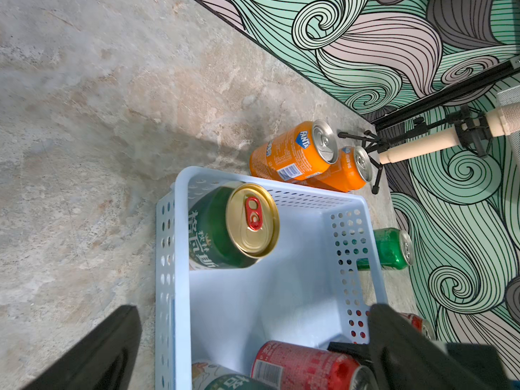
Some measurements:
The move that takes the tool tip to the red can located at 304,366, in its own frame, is five centimetres to the right, sixteen centimetres down and six centimetres forward.
